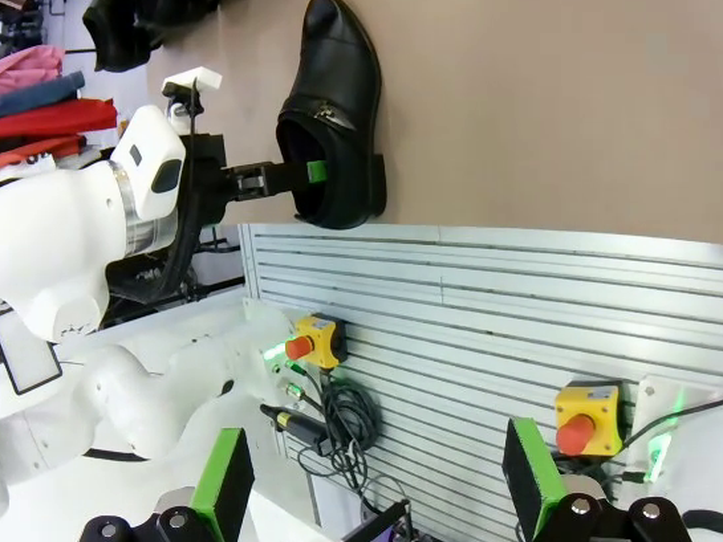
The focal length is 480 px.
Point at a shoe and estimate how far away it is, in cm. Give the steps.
Position in the image: (327, 118)
Edge pixels: (280, 113), (377, 109)
Apparent size = sqrt((377 - 280)**2 + (113 - 109)**2) = 97 px
Physical size ~ 10.1 cm
Distance from the camera = focal length * physical size / apparent size = 480 * 10.1 / 97 = 50.0 cm
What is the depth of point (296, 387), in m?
0.92
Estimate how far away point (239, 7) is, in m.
0.62
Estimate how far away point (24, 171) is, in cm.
145.7
